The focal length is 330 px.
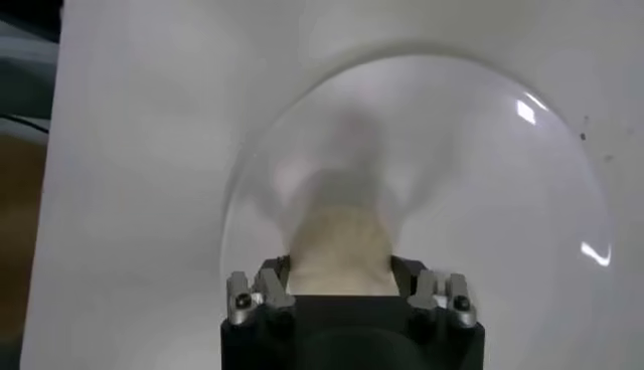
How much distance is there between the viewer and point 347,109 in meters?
0.256

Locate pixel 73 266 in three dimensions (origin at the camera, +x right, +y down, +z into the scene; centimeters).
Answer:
(-19.4, 6.2, 25.1)

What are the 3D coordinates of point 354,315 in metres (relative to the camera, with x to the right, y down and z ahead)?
(0.013, 0.059, 0.151)

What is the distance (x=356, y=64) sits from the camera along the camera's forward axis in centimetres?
27.4

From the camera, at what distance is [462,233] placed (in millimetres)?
281

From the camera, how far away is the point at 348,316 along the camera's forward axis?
0.151m

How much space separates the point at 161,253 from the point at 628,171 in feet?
1.358

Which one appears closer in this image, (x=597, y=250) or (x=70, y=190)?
(x=70, y=190)

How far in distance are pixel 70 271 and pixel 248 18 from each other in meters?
0.242

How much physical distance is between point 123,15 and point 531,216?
377mm

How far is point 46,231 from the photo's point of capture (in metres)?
0.249

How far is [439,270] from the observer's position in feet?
0.915

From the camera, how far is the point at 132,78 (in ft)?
0.842

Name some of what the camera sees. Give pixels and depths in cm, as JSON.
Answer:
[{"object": "plate", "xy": [484, 151], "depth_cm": 28.0}]

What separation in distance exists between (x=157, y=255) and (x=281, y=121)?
144mm

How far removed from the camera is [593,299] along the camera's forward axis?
11.44 inches

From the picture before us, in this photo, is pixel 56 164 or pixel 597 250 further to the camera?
pixel 597 250
